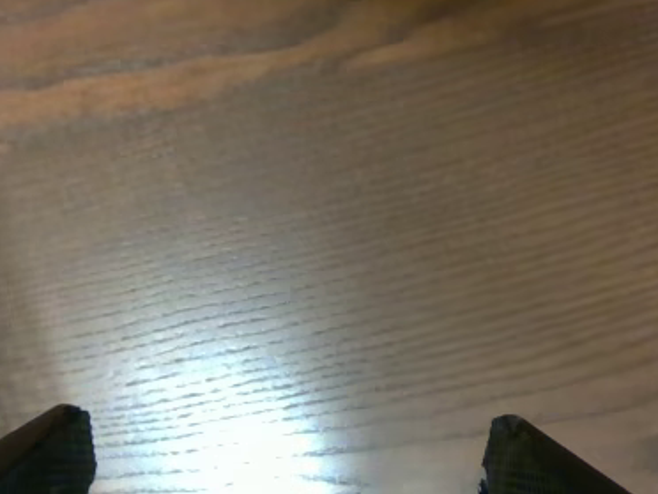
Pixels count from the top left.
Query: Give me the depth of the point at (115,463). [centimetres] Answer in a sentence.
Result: The point at (115,463) appears at a camera distance of 25.5 cm.
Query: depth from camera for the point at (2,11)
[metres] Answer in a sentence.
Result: The point at (2,11) appears at a camera distance of 0.214 m.
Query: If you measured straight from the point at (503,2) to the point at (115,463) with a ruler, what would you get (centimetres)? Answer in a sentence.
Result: The segment joining the point at (503,2) and the point at (115,463) has a length of 25.4 cm.
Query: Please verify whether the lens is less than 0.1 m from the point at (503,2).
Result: no
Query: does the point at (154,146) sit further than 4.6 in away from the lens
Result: yes
